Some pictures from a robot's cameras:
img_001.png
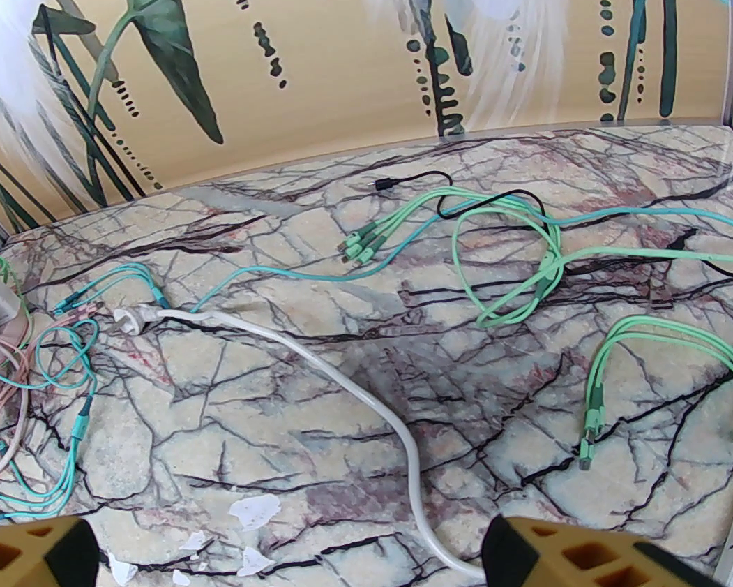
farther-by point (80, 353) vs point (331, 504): 13 centimeters
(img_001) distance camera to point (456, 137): 49 centimeters
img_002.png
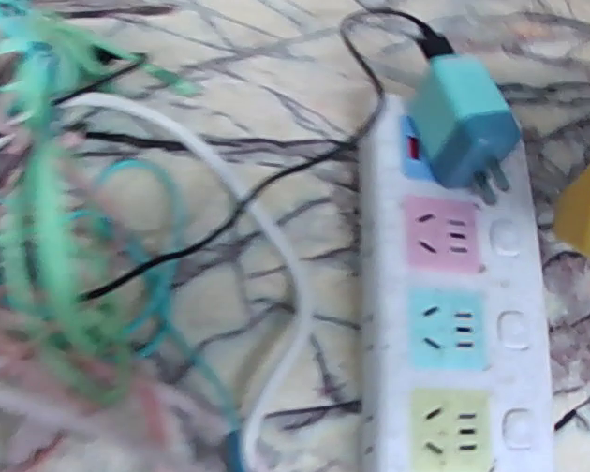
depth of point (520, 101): 34 centimeters
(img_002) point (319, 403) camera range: 26 centimeters
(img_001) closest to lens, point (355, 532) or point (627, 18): point (355, 532)
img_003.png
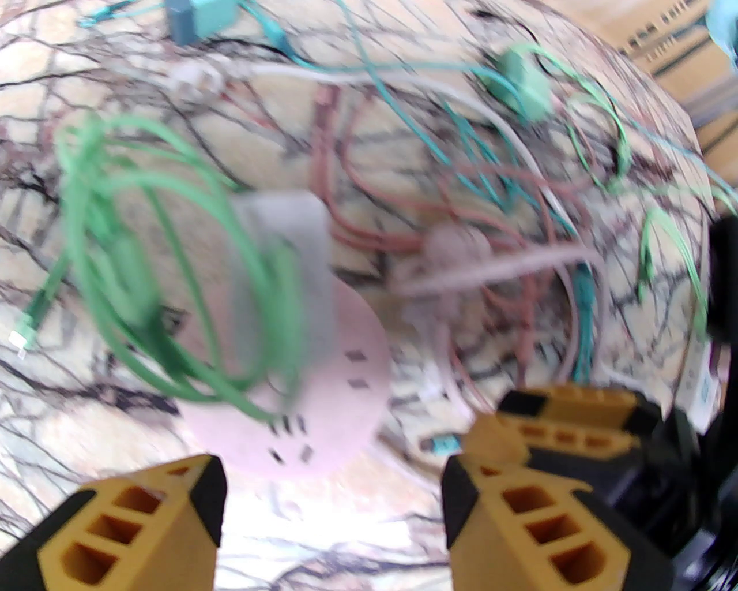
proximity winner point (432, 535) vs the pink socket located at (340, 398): the pink socket located at (340, 398)
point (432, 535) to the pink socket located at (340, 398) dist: 12 centimeters
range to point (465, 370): 21 centimeters
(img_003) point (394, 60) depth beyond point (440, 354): 3 centimeters
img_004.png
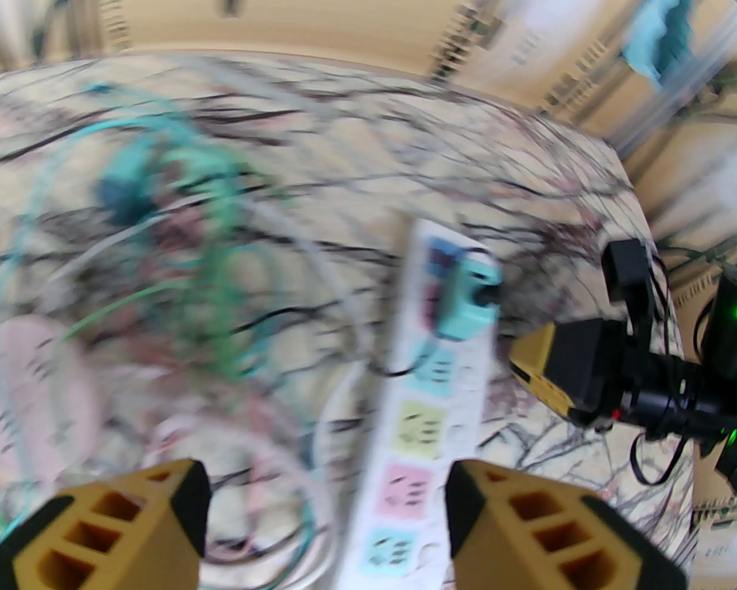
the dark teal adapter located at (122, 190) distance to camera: 22 centimeters
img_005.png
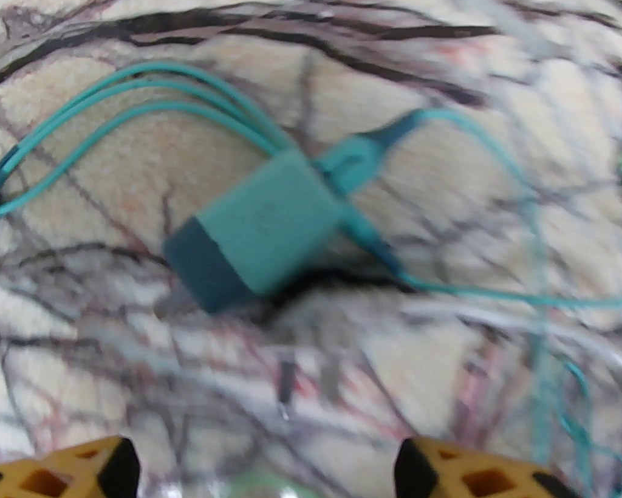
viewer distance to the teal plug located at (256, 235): 11 centimeters
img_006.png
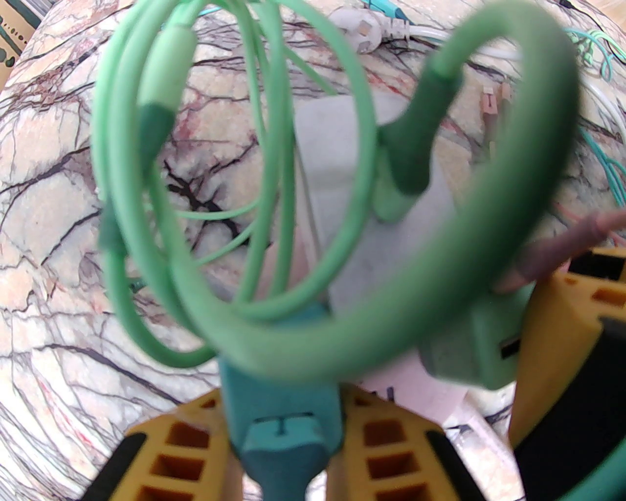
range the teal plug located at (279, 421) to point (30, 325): 23 centimeters
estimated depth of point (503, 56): 15 centimeters
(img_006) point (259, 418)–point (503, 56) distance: 24 centimeters
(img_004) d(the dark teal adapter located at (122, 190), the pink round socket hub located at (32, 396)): 14 centimeters
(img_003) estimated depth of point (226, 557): 17 centimeters
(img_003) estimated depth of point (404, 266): 21 centimeters
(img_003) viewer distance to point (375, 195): 22 centimeters
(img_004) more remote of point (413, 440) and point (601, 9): point (601, 9)
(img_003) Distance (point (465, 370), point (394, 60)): 21 centimeters
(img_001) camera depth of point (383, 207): 43 centimeters
